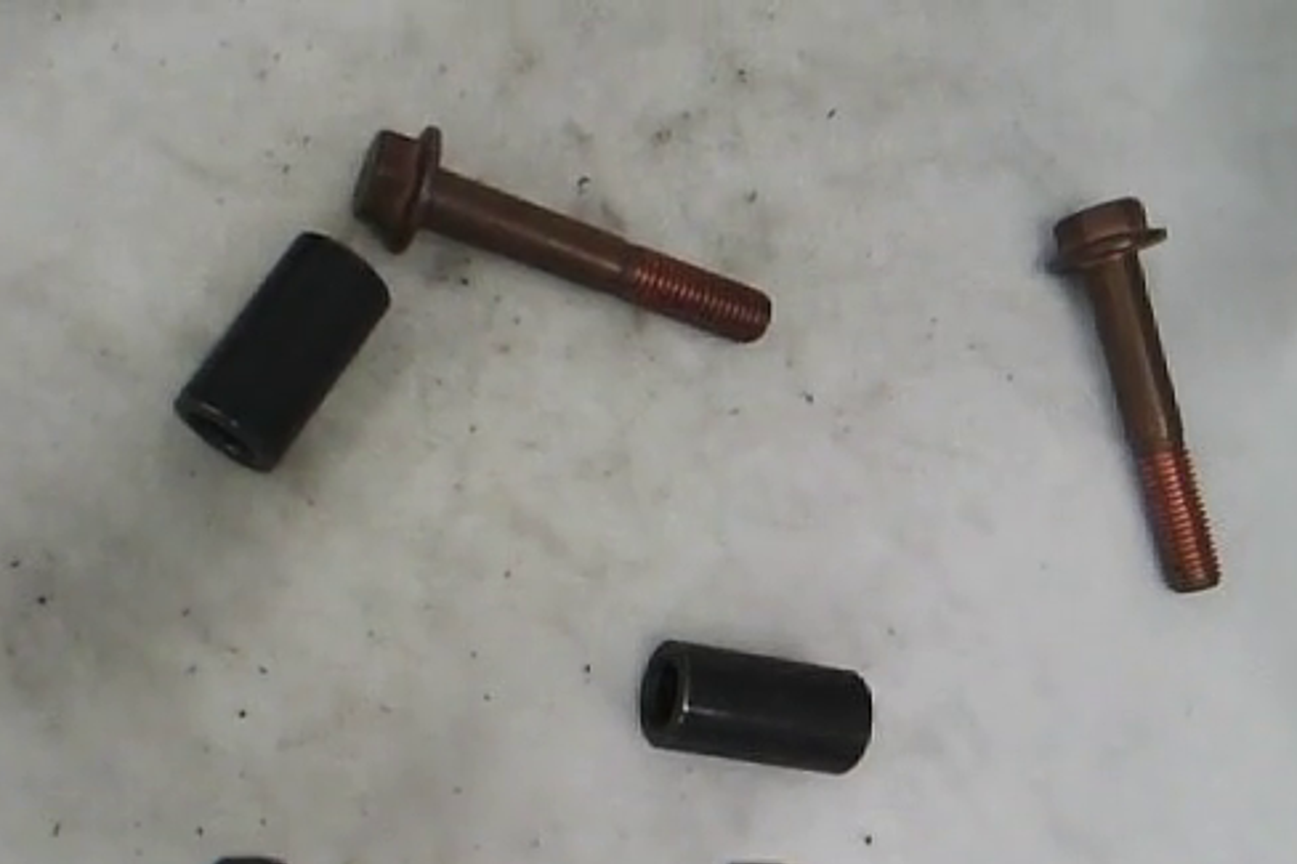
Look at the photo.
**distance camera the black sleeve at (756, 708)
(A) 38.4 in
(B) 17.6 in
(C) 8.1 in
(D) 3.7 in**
C

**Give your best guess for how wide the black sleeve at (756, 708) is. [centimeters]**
1.7 cm

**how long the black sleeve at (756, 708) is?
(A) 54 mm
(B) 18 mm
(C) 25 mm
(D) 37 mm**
D

